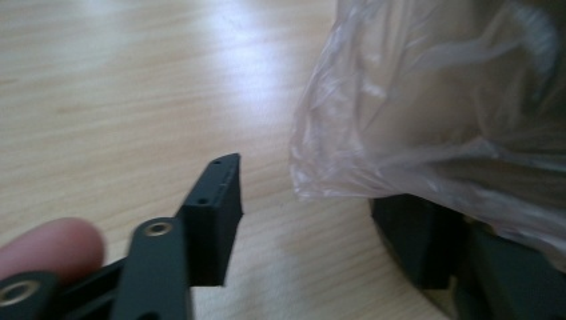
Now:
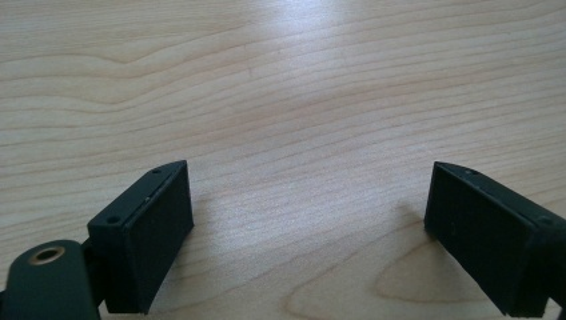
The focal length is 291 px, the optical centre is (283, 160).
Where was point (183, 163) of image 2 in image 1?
on the gripper
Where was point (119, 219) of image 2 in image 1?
on the gripper
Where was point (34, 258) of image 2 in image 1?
on the gripper
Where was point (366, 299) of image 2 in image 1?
out of view
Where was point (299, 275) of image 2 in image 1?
out of view
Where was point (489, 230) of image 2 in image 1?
on the gripper
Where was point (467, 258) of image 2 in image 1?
on the gripper
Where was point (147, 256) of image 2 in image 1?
on the gripper
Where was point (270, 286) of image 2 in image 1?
out of view
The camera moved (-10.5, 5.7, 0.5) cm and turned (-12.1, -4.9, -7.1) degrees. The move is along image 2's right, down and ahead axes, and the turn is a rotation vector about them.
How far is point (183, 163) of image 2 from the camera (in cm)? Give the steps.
In image 1: it moves with the camera, so can't triangulate
Estimated depth ≈ 8.6 cm
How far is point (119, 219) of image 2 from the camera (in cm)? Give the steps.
In image 1: it moves with the camera, so can't triangulate
Estimated depth ≈ 6.1 cm
